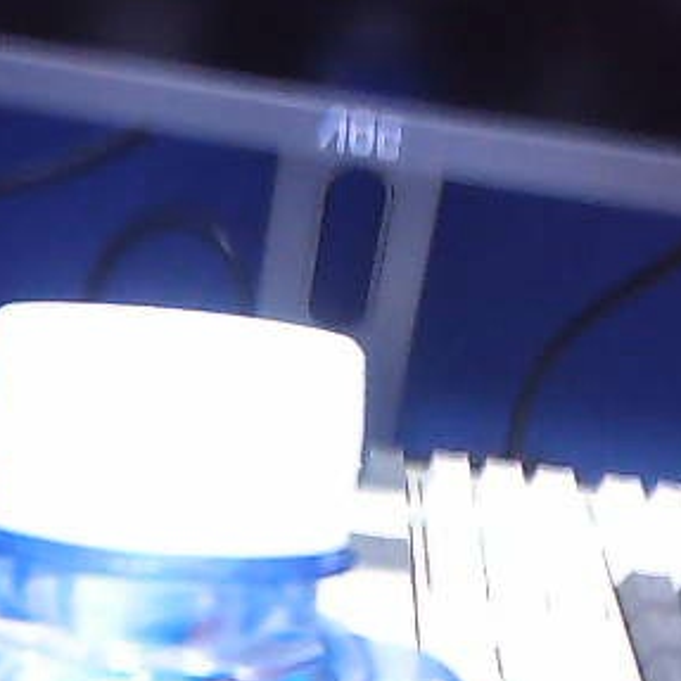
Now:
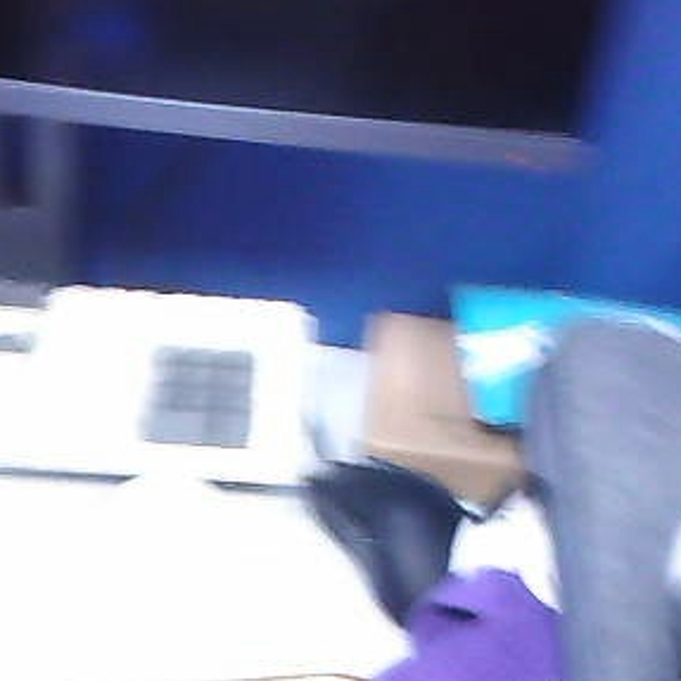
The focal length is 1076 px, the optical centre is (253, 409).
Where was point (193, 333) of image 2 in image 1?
[674, 553]
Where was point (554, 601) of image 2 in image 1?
out of view
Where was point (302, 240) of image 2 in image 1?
out of view
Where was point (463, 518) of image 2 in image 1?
out of view
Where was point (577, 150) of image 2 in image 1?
out of view
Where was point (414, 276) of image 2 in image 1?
out of view
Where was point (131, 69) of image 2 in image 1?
out of view
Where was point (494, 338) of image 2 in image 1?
out of view
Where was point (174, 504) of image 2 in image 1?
out of view
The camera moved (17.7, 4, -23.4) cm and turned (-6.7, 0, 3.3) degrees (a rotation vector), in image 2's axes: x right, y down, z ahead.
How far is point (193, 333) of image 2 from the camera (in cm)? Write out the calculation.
In image 1: (674, 553)
Lens distortion: small
Without the rotation = (674, 553) rotated by (6.7, 0, -3.3) degrees = (675, 402)
Disparity in x = 675 - 193 = 482 px
Pixels from centre = 675 - 253 = 422 px
Depth = (focal length * move right - pixels from centre * move ahead) / disparity = (1076 * 17.7 - 422 * (-23.4)) / 482 = (19045.2 - (-9874.8)) / 482 = 28920 / 482 = 60.0 cm
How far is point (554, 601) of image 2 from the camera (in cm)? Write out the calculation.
In image 1: out of view, so can't triangulate
Depth by eye ≈ 40.2 cm
